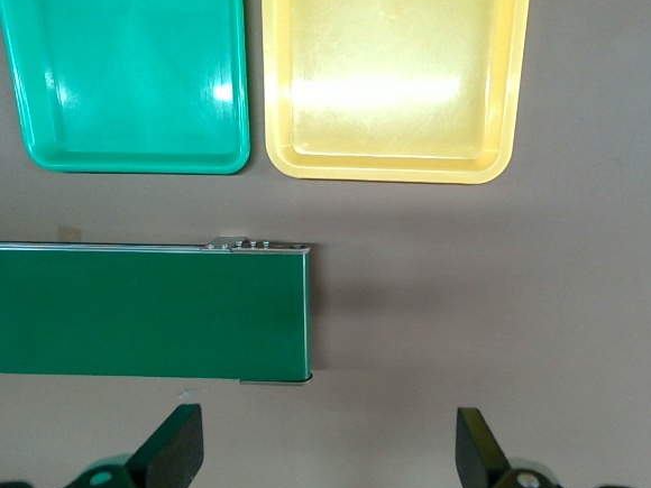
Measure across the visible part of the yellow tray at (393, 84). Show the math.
Real size ≈ 26.5 cm
Edge pixels: (265, 86), (519, 86)
Size in the image = 519 - 265 = 254 px
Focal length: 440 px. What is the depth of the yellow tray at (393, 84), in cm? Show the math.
Depth = focal length × real size / size in the image = 440 × 26.5 / 254 = 45.9 cm
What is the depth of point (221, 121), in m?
0.488
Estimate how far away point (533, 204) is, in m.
0.504
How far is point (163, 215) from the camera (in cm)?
52.0
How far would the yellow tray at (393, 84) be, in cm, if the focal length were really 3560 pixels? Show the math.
Depth = focal length × real size / size in the image = 3560 × 26.5 / 254 = 371.4 cm
